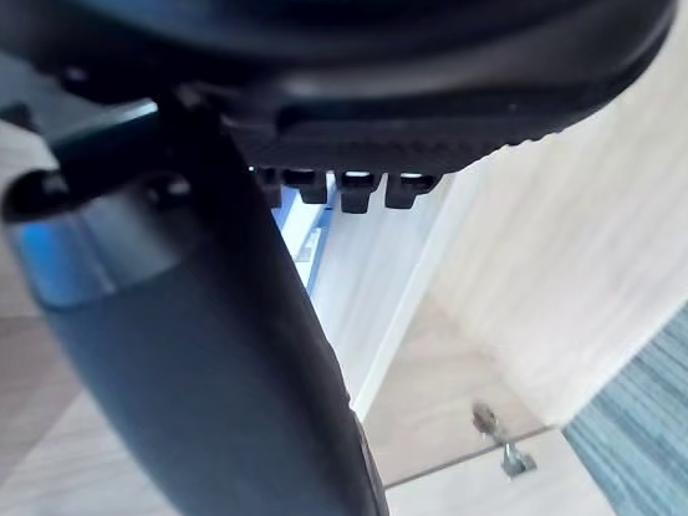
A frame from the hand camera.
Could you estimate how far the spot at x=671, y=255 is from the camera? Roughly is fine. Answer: 17 in
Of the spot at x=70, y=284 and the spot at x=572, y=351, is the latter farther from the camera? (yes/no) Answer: yes
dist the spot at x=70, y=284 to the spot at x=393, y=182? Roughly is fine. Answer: 4 in
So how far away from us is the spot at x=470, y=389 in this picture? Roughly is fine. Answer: 22 in
